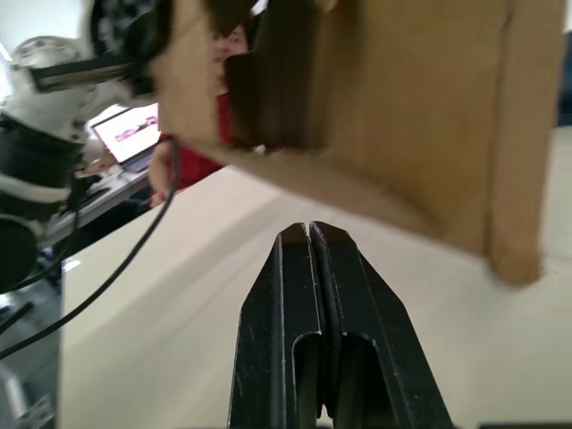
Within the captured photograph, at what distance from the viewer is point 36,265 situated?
0.873ft

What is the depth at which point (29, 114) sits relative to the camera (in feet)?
0.744

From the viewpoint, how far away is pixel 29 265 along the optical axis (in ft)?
0.854

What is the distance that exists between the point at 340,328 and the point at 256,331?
0.014m

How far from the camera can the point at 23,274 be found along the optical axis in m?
0.258

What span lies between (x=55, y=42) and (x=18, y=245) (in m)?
0.143

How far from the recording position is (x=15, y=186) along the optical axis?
236mm

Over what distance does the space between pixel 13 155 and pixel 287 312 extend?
25.4cm

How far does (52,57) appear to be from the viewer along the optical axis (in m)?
0.222

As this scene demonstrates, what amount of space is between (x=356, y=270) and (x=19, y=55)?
0.858 feet

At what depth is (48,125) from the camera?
234 mm

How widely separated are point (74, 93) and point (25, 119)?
0.035 meters

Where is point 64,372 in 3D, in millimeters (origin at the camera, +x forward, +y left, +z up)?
(364, 231, -166)

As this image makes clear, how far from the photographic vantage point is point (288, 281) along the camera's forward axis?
0.068 m

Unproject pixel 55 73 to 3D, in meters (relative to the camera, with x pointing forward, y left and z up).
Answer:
(0.156, 0.103, 0.063)

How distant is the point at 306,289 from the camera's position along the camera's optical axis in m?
0.066

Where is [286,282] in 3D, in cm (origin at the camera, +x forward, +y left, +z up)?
(6.7, 0.0, -1.3)
